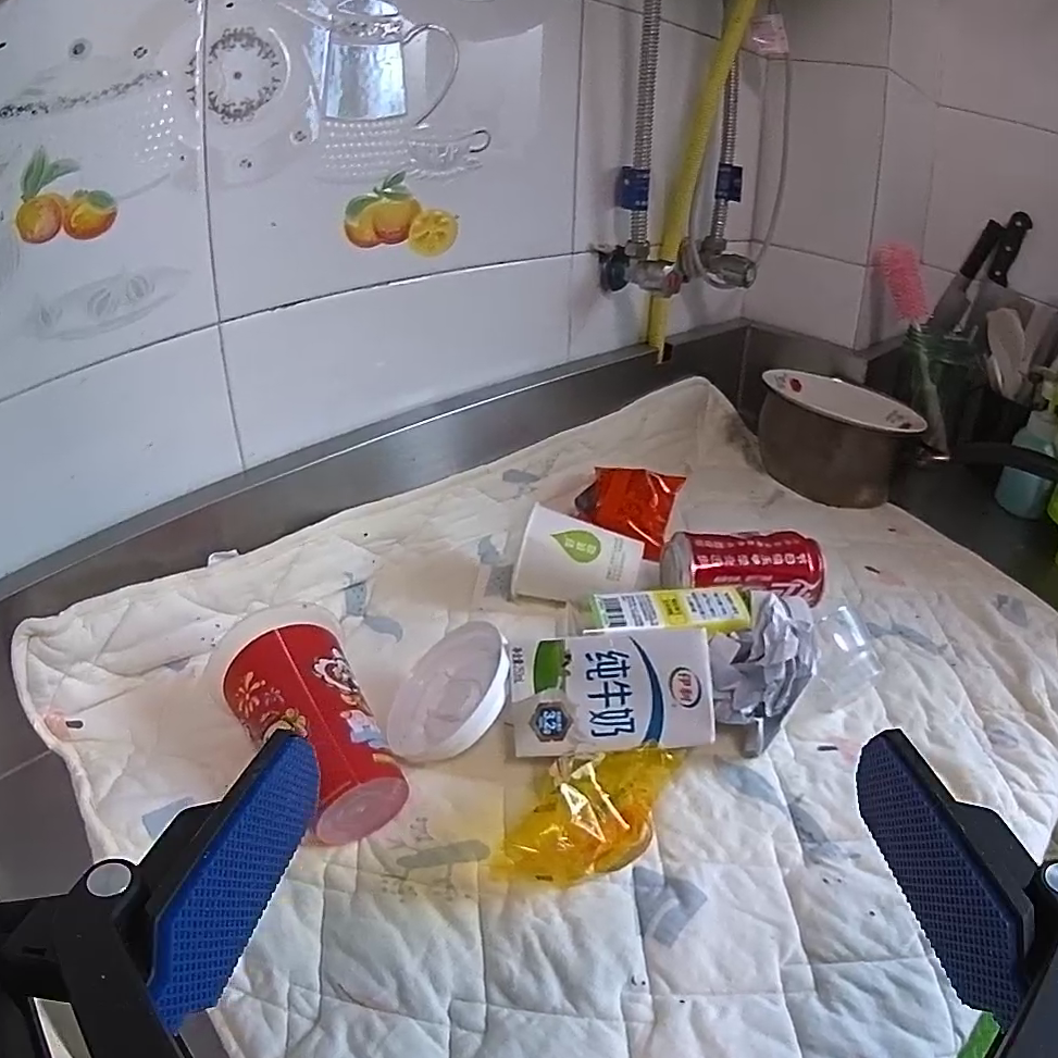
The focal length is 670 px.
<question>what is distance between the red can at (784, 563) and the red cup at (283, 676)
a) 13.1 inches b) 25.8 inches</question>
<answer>a</answer>
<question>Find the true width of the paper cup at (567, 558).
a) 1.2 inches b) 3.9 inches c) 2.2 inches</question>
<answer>c</answer>
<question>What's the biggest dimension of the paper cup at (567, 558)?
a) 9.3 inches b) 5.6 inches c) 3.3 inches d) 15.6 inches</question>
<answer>c</answer>
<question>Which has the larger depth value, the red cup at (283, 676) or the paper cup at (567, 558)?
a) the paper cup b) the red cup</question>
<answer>a</answer>
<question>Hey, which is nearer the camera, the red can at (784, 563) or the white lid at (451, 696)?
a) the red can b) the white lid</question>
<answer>b</answer>
